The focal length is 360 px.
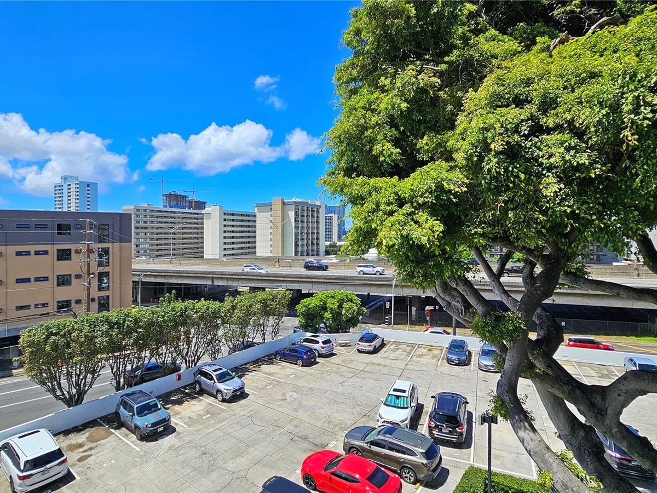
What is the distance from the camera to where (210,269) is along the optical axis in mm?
49816

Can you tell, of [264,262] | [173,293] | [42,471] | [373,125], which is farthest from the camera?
[264,262]

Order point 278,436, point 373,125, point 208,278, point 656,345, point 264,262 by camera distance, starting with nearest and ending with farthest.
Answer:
point 373,125, point 278,436, point 656,345, point 208,278, point 264,262

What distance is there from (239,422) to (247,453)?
2.77 metres

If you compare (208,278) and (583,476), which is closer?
(583,476)

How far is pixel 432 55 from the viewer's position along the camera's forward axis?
7652 millimetres

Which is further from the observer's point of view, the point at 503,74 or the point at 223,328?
the point at 223,328

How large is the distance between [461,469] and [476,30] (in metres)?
12.8

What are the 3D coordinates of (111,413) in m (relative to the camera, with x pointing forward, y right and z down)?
(16.44, -10.05, 7.73)

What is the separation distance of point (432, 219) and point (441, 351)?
22885 mm

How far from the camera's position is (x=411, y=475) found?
37.1 feet

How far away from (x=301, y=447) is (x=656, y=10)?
14.8 m

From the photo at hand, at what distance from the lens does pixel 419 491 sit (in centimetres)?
1101

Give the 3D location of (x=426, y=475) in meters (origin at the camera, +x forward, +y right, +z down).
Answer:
(11.11, 3.00, 7.03)

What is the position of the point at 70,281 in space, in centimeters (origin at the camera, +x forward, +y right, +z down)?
(3397, -2484, 340)

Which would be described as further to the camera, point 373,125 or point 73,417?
point 73,417

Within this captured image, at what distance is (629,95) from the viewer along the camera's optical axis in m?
4.05

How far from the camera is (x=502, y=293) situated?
789cm

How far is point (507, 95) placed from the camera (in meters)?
5.48

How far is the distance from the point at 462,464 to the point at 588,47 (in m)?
12.6

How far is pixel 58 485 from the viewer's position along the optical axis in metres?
11.5

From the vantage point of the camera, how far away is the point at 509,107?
5390 millimetres

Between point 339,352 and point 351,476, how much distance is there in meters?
16.2
